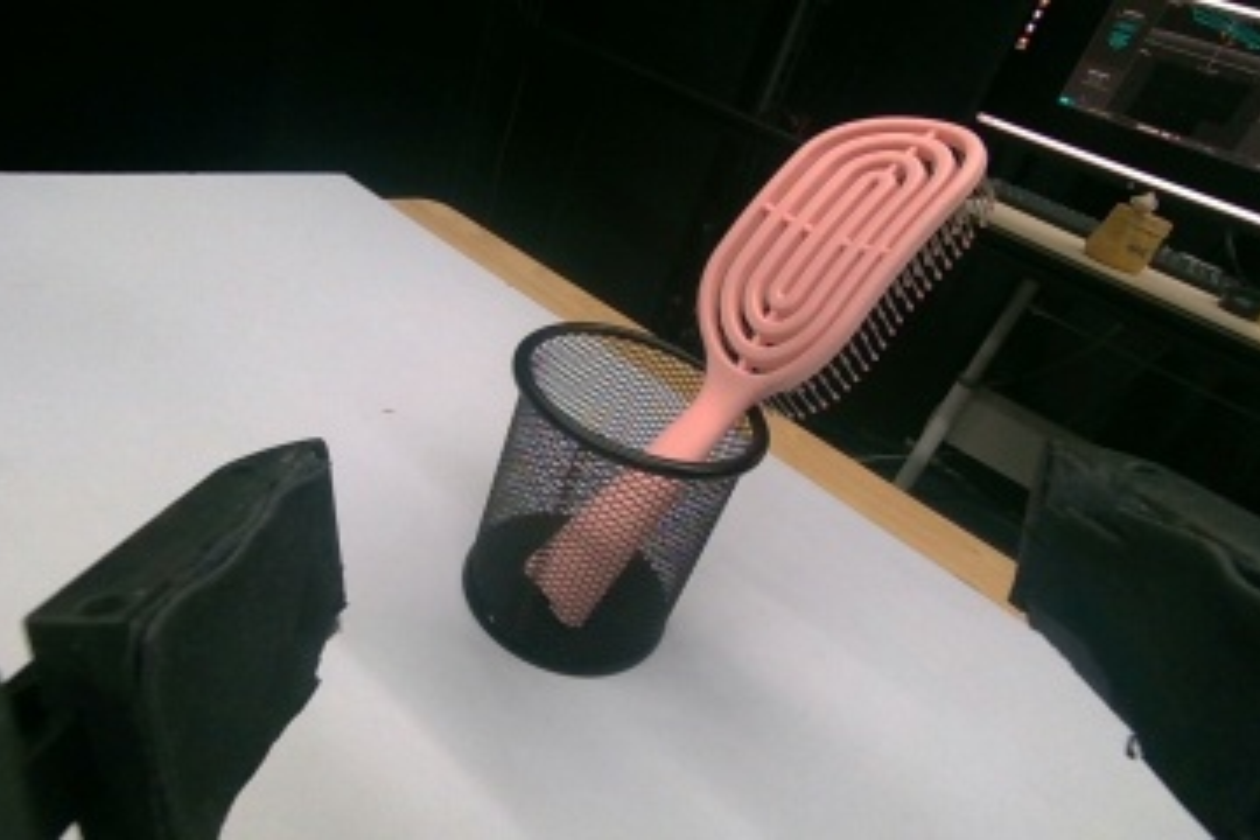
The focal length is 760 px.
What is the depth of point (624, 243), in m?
1.571
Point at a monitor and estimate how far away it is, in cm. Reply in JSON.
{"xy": [1191, 96], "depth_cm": 126.2}
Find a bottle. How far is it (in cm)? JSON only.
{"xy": [1125, 243], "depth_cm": 106.9}
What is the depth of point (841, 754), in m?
0.282
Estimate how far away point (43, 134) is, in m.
1.035
